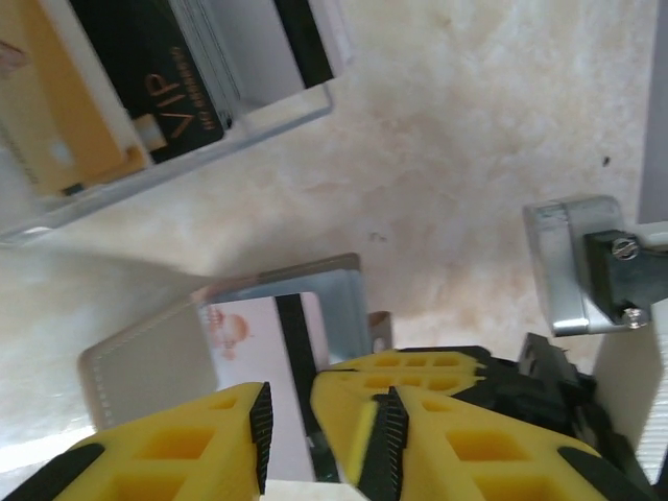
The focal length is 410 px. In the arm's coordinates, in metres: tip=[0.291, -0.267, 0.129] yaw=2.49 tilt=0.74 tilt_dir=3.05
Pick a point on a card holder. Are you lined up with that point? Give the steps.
Card holder: at (147, 365)
Spot straight below the gripper: (184, 319)
Error right in the image: about -0.019 m
Error up in the image: about -0.011 m
Image right, in the arm's axes = (cos(yaw), sin(yaw)) = (cos(2.49), sin(2.49)) = (-0.795, 0.606)
Image up, in the arm's axes = (-sin(yaw), cos(yaw)) = (-0.606, -0.795)
Move = error right * image right + error up * image up = -0.019 * (-0.795, 0.606) + (-0.011) * (-0.606, -0.795) = (0.022, -0.003) m
New position = tip + move = (0.291, -0.267) + (0.022, -0.003) = (0.313, -0.270) m
Distance to move = sqrt(0.022^2 + (-0.003)^2) = 0.022 m
Lined up (within 0.02 m)? 0.022 >= 0.02, so no
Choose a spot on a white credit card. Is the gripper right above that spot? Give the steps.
White credit card: at (256, 355)
Spot straight below the gripper: (184, 319)
Error right in the image: about 0.025 m
Error up in the image: about -0.016 m
Image right, in the arm's axes = (cos(yaw), sin(yaw)) = (cos(2.49), sin(2.49)) = (-0.795, 0.606)
Image up, in the arm's axes = (-sin(yaw), cos(yaw)) = (-0.606, -0.795)
Move = error right * image right + error up * image up = 0.025 * (-0.795, 0.606) + (-0.016) * (-0.606, -0.795) = (-0.010, 0.028) m
New position = tip + move = (0.291, -0.267) + (-0.010, 0.028) = (0.281, -0.239) m
Distance to move = sqrt((-0.010)^2 + 0.028^2) = 0.030 m
Lined up (within 0.02 m)? 0.030 >= 0.02, so no
